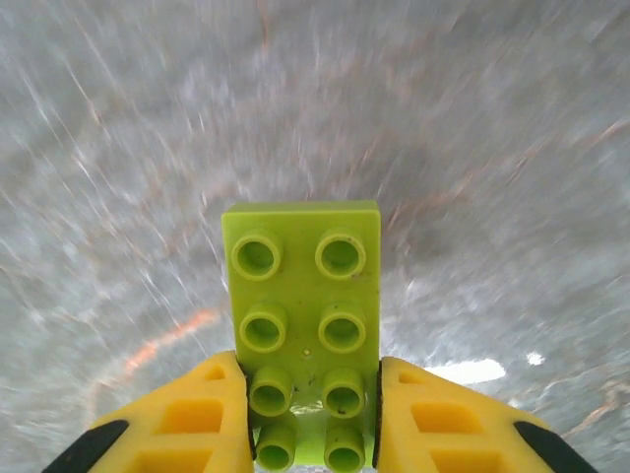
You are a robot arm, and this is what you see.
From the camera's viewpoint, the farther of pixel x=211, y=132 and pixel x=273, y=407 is pixel x=211, y=132.
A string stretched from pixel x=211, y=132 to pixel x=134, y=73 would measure 1.6 inches.
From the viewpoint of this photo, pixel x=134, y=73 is 6.0 inches away.
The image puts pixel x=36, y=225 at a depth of 6.7 inches.
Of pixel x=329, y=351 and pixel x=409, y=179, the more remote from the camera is pixel x=409, y=179.
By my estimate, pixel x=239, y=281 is 3.1 inches from the camera.
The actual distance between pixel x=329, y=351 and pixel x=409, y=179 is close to 3.1 inches.
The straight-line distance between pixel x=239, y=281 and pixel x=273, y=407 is 1.1 inches.
